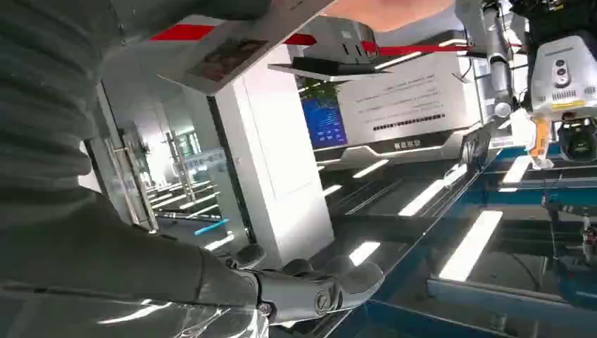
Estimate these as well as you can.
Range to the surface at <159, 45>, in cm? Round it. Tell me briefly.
Seen from the camera, the surface at <159, 45> lies at a depth of 334 cm.
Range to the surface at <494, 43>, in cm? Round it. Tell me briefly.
Seen from the camera, the surface at <494, 43> lies at a depth of 169 cm.
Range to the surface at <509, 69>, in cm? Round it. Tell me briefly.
Seen from the camera, the surface at <509, 69> lies at a depth of 170 cm.
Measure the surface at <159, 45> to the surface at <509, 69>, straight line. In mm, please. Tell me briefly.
The estimated distance from the surface at <509, 69> to the surface at <159, 45> is 3283 mm.
